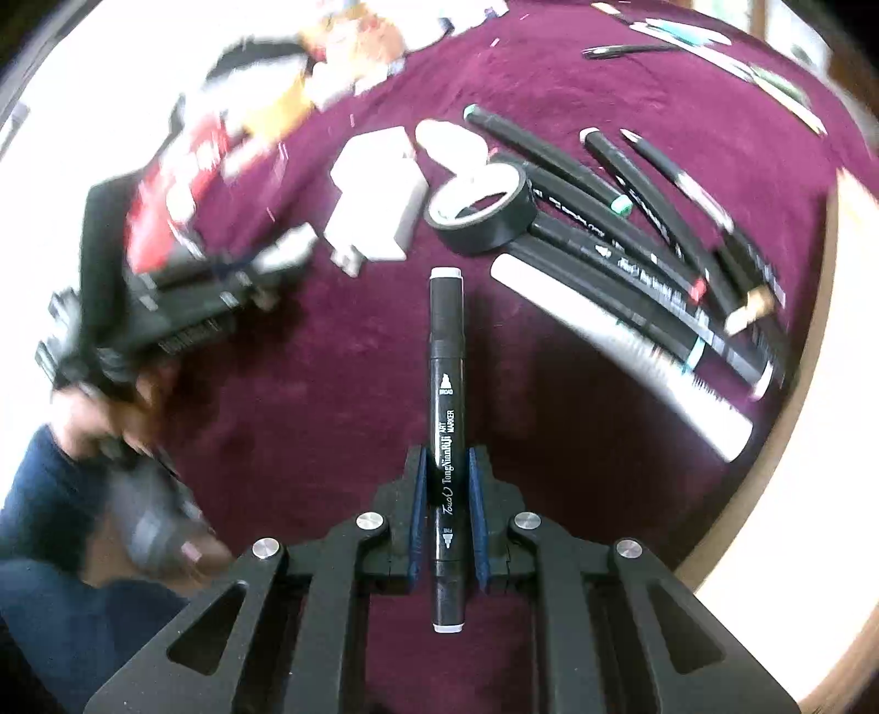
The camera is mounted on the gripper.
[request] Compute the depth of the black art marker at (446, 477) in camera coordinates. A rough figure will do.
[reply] 11 centimetres or so.
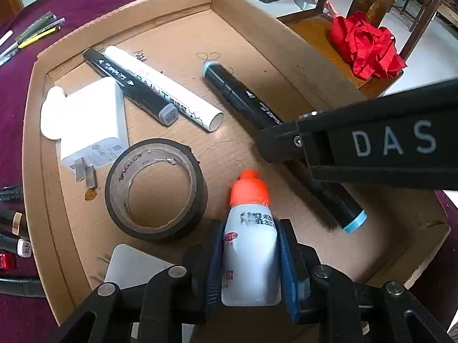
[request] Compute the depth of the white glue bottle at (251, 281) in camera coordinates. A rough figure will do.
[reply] 10 centimetres or so.
